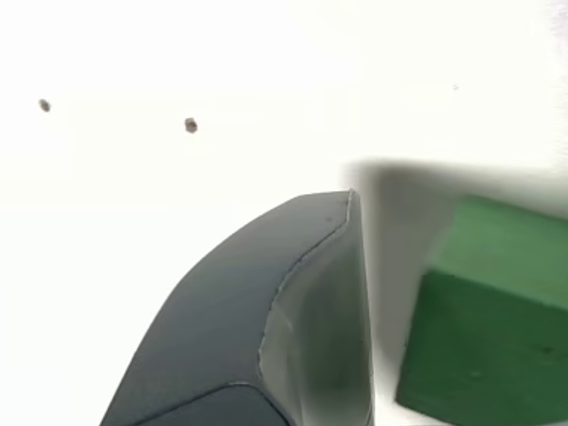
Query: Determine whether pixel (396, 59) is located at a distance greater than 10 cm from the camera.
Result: Yep.
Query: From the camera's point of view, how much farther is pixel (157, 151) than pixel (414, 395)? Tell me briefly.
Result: It's 6.6 cm deeper.
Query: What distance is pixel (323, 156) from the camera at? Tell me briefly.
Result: Somewhere near 16.4 cm.
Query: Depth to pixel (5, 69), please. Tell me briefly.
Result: Estimated at 20.9 cm.
